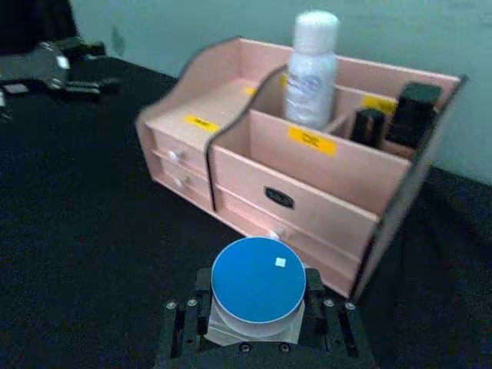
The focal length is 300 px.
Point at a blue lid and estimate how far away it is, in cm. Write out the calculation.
Location: (240, 282)
Endpoints: (211, 279), (305, 279)
Apparent size = 305 - 211 = 94 px
True size ≈ 4.5 cm
Distance from the camera = focal length · true size / apparent size = 300 · 4.5 / 94 = 14.4 cm
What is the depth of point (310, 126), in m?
0.29
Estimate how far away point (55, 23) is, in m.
0.84
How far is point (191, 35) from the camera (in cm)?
59.5
